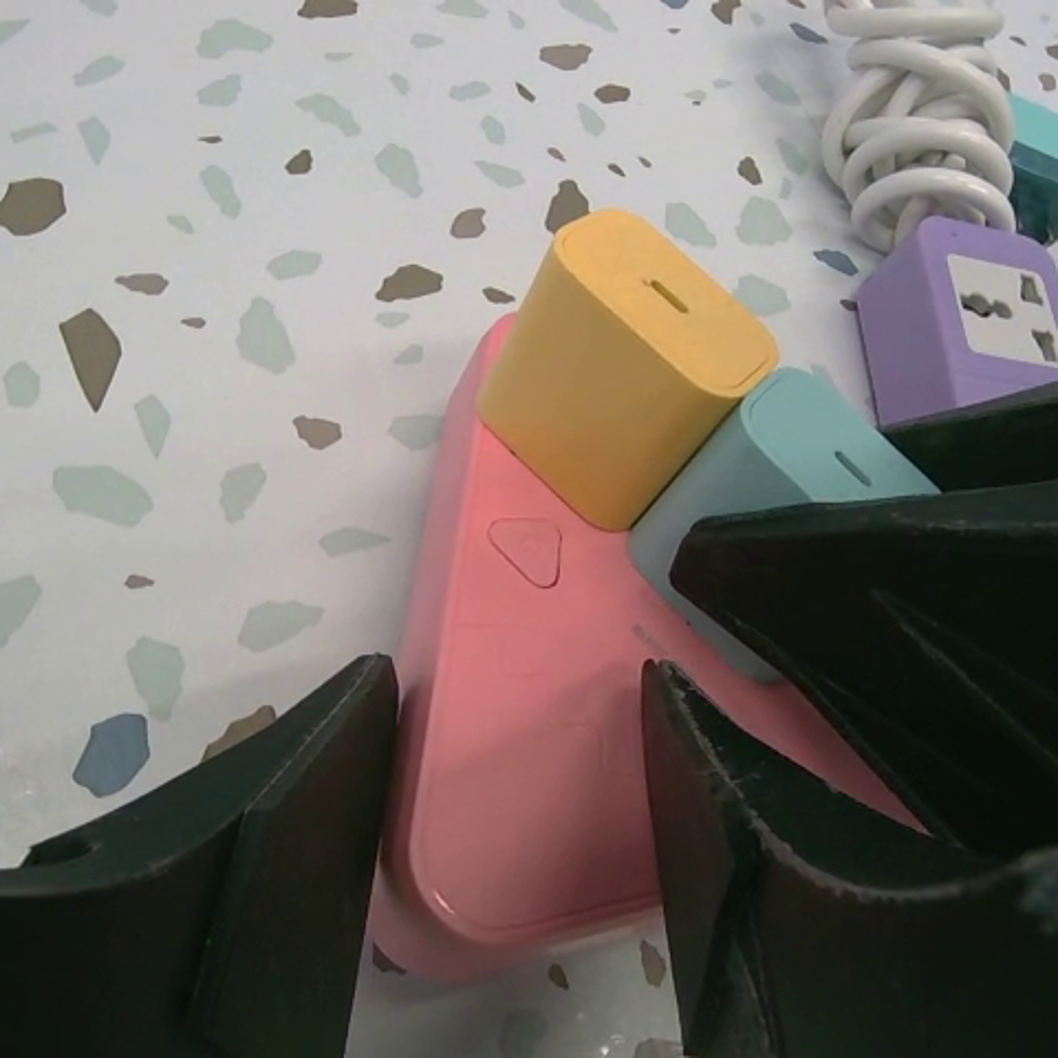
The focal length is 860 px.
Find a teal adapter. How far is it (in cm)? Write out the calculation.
Pixel: (1052, 192)
Opposite edges: (1052, 111), (1052, 241)
Size in pixels = 241 − 111 = 130 px
Real size ≈ 4.8 cm
Distance = focal length × real size ÷ size in pixels = 860 × 4.8 ÷ 130 = 31.8 cm
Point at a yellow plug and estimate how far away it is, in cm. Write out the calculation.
Pixel: (631, 353)
Opposite edges: (521, 459), (696, 266)
Size in pixels = √((696 − 521)² + (459 − 266)²) = 261 px
Real size ≈ 4.7 cm
Distance = focal length × real size ÷ size in pixels = 860 × 4.7 ÷ 261 = 15.5 cm
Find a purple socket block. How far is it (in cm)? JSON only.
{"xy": [964, 314], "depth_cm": 23.4}
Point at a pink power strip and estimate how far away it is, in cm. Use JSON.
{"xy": [519, 838], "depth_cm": 12.9}
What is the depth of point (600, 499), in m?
0.160
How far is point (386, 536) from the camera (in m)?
0.195
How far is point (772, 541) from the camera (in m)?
0.133
